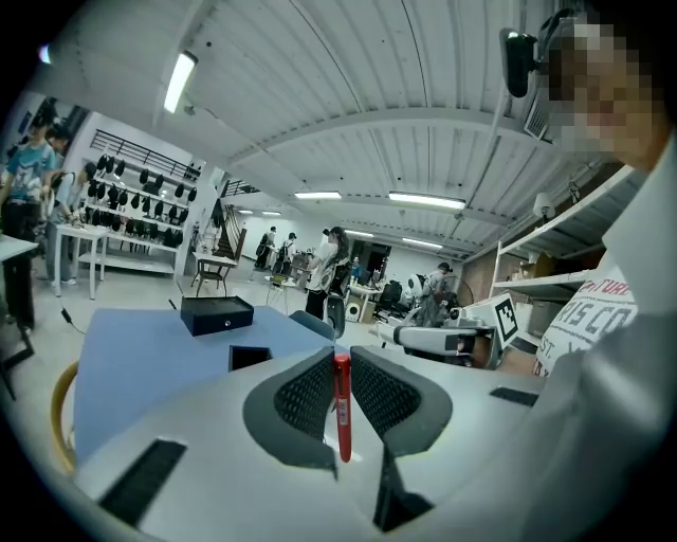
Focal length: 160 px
From the viewpoint of this photo, the surface at (249, 167) is 3.13 m away.
Depth-wise, of the surface at (284, 228) and the surface at (360, 311), the nearer is the surface at (360, 311).
The camera is separated from the surface at (248, 173) by 3.33 m.
The estimated depth of the surface at (280, 210) from the camera is 4.74 m.
The estimated depth of the surface at (407, 143) from the camera is 1.66 m.
